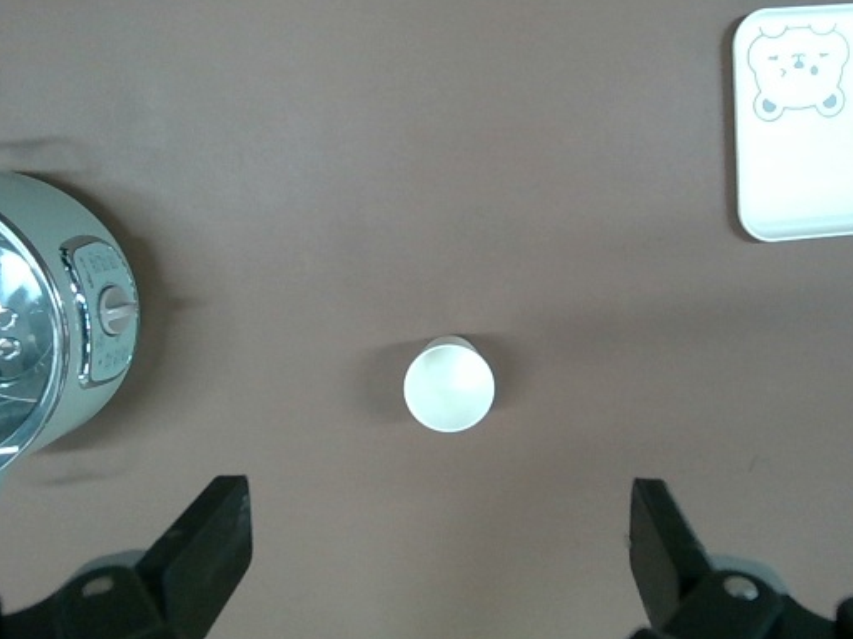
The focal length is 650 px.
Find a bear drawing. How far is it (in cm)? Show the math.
Pixel: (797, 65)
Endpoints: (754, 76), (841, 69)
Span in the image = √((841 - 754)² + (76 - 69)²) = 87 px
Physical span ≈ 8.8 cm
Distance from the camera = focal length × physical span / span in the image = 650 × 8.8 / 87 = 65.7 cm
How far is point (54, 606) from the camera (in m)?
0.101
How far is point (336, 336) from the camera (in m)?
0.624
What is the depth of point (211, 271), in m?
0.608
